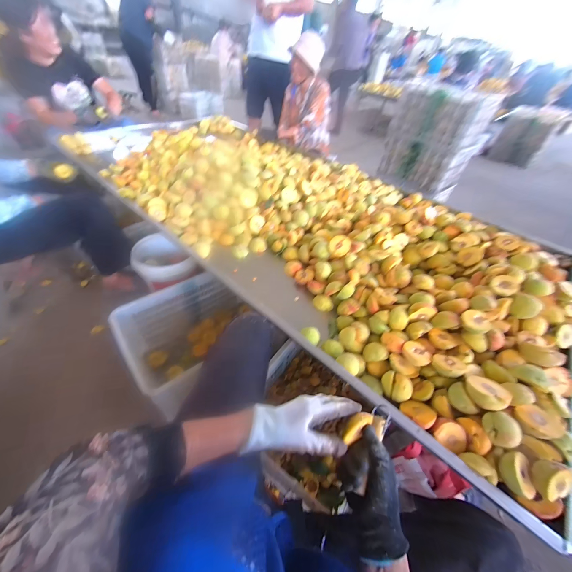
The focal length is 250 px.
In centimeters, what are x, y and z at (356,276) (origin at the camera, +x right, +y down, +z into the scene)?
(21.2, -3.0, 75.5)

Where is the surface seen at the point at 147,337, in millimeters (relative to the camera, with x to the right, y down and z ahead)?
(-536, 201, 968)

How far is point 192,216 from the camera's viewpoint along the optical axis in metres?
0.943

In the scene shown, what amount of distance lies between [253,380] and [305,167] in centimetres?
99.8

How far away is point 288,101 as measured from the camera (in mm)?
1873

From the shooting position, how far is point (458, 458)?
448 mm

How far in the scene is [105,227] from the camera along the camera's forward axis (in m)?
1.302

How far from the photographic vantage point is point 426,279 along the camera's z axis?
731mm

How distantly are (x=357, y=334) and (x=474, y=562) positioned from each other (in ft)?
1.310

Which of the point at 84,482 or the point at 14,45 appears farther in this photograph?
the point at 14,45

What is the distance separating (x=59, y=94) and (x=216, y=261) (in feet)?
5.239

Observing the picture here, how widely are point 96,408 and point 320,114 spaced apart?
84.07 inches

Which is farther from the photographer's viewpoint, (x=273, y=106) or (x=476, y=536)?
(x=273, y=106)

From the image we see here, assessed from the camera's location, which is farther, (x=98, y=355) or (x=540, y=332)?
(x=98, y=355)

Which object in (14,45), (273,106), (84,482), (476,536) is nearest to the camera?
(84,482)

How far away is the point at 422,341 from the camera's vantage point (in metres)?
0.597

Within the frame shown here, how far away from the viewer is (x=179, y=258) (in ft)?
4.049

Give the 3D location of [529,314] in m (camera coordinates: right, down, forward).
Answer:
(0.652, 0.077, 0.668)

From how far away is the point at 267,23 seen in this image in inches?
68.63

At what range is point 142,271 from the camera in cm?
102.9

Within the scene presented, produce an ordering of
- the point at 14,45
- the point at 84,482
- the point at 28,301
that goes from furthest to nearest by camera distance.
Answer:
the point at 14,45, the point at 28,301, the point at 84,482

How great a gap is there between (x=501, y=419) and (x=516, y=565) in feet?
0.653

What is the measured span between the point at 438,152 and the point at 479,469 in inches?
74.22
